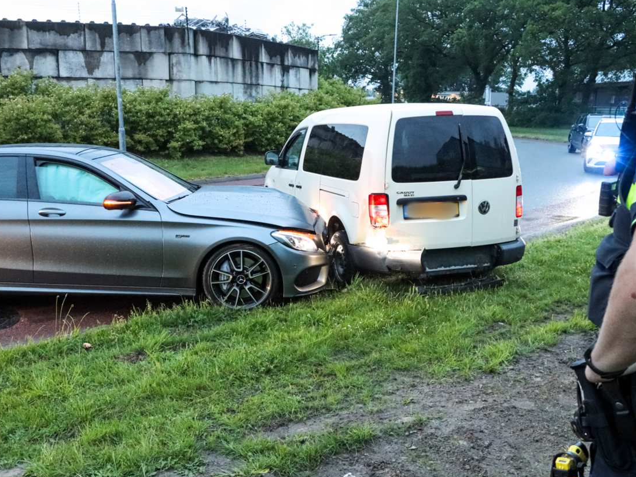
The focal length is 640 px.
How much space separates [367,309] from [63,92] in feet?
53.7

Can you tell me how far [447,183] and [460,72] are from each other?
5834cm

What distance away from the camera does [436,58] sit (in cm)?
5980

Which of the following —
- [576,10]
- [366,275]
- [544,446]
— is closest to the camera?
[544,446]

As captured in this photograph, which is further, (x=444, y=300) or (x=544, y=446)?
(x=444, y=300)

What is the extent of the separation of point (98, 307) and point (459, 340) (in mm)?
3614

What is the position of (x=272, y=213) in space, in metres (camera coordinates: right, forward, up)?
(-0.43, 6.18, 0.24)

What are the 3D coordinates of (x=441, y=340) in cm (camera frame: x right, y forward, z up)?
(90, 466, -74)

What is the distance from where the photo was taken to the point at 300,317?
5285 millimetres

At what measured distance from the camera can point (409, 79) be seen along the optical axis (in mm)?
61146

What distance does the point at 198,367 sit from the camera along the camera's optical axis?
4.22 metres

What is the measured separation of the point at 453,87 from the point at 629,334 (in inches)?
2830

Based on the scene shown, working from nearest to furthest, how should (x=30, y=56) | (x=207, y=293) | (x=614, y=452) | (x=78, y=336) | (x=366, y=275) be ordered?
(x=614, y=452) → (x=78, y=336) → (x=207, y=293) → (x=366, y=275) → (x=30, y=56)

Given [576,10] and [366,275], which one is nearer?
[366,275]

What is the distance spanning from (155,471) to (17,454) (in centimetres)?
77

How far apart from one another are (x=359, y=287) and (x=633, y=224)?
15.7ft

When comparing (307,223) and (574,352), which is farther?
(307,223)

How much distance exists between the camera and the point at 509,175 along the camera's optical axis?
6324 millimetres

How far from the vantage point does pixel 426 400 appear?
381cm

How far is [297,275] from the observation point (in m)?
5.88

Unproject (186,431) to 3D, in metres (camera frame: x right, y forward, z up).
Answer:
(-0.69, 3.37, -1.01)

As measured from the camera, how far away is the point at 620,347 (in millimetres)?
1408

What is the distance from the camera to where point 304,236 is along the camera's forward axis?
6036 mm
